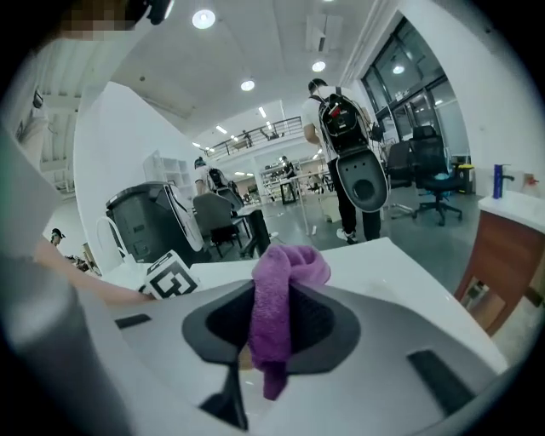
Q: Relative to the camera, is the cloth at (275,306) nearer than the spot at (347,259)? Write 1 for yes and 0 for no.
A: 1
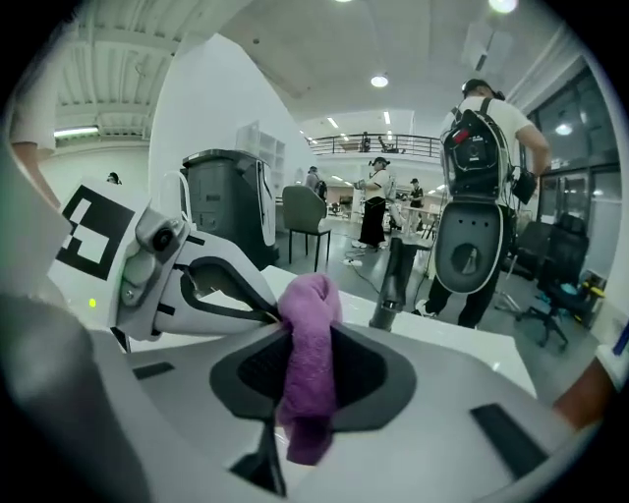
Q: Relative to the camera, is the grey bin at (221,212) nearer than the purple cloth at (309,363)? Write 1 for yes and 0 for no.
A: 0
